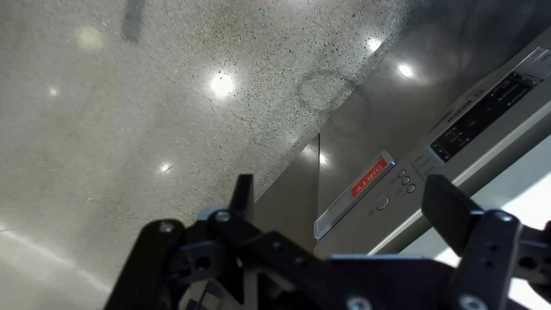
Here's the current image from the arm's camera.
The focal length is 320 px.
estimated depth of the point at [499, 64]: 0.4 m.
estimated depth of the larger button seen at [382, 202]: 0.4 m.
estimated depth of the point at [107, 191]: 1.4 m.
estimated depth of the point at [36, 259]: 1.6 m.
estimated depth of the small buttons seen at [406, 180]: 0.4 m.
